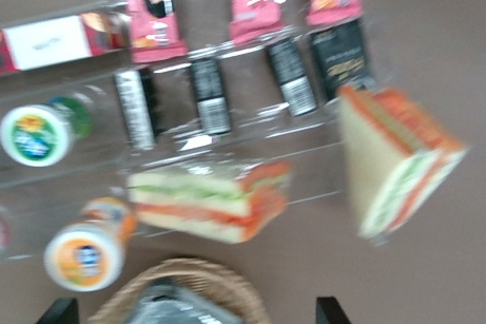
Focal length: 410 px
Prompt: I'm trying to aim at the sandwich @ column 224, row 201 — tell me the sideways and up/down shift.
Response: It needs 0.7 centimetres to the right and 0.7 centimetres up.

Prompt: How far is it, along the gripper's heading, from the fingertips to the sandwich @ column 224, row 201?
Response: Around 14.3 centimetres to go.

